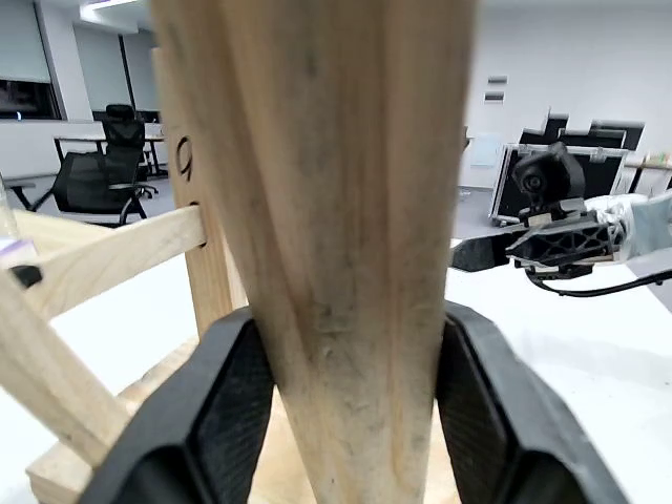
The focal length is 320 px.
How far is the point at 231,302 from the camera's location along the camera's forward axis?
0.20 meters

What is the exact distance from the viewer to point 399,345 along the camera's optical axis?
2.76 inches

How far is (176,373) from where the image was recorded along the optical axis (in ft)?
0.20

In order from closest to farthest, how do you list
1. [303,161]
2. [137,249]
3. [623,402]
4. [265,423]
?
[303,161] < [265,423] < [137,249] < [623,402]

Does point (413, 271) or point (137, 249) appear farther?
point (137, 249)

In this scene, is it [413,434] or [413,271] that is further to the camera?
[413,434]

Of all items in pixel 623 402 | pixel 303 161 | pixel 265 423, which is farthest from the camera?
pixel 623 402

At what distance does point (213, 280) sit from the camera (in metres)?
0.20

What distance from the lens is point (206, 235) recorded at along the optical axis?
189 millimetres

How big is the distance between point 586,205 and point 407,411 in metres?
0.30

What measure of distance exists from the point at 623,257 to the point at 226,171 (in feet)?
1.12

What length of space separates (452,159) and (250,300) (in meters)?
0.05

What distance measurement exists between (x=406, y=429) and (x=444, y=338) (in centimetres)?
2.9

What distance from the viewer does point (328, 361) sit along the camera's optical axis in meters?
0.07

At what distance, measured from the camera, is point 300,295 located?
6.6 cm

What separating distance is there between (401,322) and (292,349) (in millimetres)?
27

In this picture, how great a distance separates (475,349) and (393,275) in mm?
22

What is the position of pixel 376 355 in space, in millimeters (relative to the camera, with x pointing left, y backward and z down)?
(-7, -71, 18)

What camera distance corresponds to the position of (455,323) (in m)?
0.07

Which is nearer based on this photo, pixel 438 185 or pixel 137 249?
pixel 438 185

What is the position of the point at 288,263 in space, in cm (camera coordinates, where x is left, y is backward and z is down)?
(1.1, -6.3, -0.3)

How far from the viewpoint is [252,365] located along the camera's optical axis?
7.3cm

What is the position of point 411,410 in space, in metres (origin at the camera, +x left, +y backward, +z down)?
(-0.017, -0.081, 0.034)
